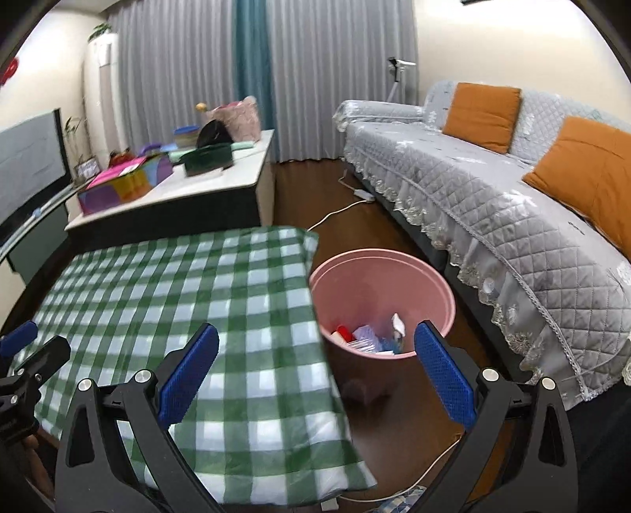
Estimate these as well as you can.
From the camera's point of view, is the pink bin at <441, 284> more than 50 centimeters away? No
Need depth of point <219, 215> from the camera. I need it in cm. Close to 46.8 centimeters.
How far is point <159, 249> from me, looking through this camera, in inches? Looks like 17.9 inches.
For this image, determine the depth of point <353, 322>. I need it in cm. 55.9 centimeters or so.
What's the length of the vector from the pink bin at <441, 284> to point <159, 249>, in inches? Estimated: 22.7 inches.
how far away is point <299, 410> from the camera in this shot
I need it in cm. 20.4 centimeters, roughly.
